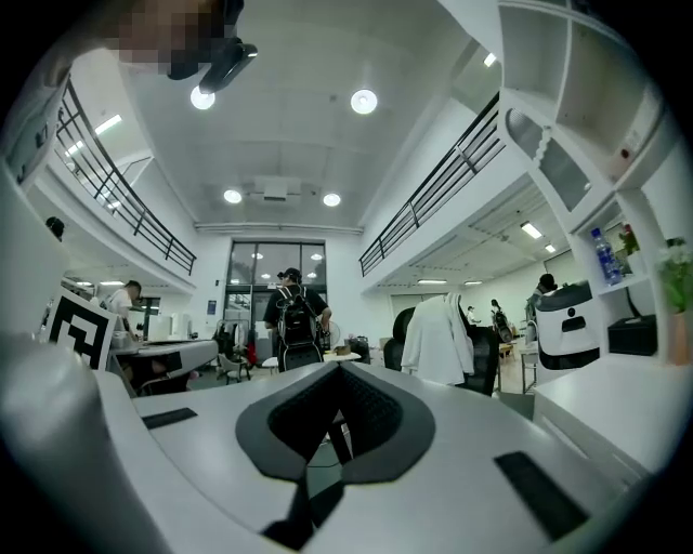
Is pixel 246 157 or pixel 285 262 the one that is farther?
pixel 285 262

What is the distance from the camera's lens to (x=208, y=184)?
12.881ft

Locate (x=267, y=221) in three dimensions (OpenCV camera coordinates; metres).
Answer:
(-2.813, -2.176, 5.522)

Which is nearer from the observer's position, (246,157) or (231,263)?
(246,157)

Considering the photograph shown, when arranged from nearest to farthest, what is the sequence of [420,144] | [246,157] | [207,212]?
[420,144]
[246,157]
[207,212]

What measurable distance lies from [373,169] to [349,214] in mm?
1949

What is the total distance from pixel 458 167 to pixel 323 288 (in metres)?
4.843

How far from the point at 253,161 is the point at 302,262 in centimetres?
358.2

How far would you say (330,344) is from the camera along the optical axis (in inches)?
177.45

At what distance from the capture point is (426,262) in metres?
4.007

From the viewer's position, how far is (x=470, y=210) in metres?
1.917

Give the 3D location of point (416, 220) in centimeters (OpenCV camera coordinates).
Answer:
(153.6, -128.5, 321.8)

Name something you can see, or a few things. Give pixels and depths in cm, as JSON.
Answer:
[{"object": "backpack", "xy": [290, 314], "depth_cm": 127.3}, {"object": "white garment", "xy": [441, 335], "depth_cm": 54.9}]

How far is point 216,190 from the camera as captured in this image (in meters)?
4.223

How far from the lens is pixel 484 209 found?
5.927 feet

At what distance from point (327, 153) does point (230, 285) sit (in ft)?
16.658

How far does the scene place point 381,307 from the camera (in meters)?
5.541

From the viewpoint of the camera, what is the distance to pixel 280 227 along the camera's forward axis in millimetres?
5376
